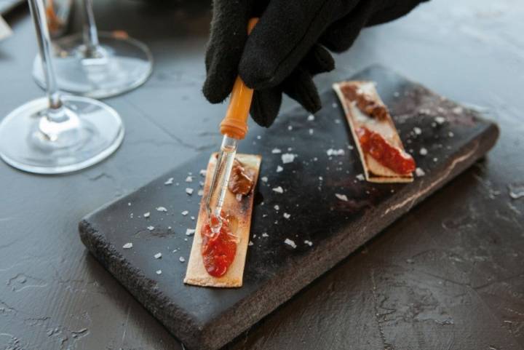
[request] distance from the red jam drop at (x=218, y=245) to the thin flatbread cracker at (x=239, y=231)? Give it in centimeters. Leave out the unit.
[reply] 2.1
[request] distance from the glass base at (x=98, y=65) to the dark brown topping at (x=364, y=102)? Give it in centimeters. Leave out the unit.
[reply] 18.6
[request] distance from pixel (x=341, y=157) to pixel (x=418, y=217)? Give it in centimeters. Leave out the unit.
[reply] 5.6
[request] distance from pixel (x=159, y=33) to pixel (x=73, y=162)? Give it in centimeters. Leave out the unit.
[reply] 16.0
[request] Checking: how far is pixel (x=159, y=33) from my camera right now? Give it in centimeters. Leave out the unit.
[reply] 68.0
[request] what is distance of pixel (x=341, y=157) to the camera
Give it in centimeters. Leave out the unit.
[reply] 54.9
[request] Please tell me the depth of the dark brown topping at (x=364, y=102) as seen from the camera. Give it in centimeters. Leave out the unit.
[reply] 58.2
[request] Please report the distance between the lens and pixel (x=73, y=162). Give it in centimeters. Leave out the unit.
[reply] 55.6
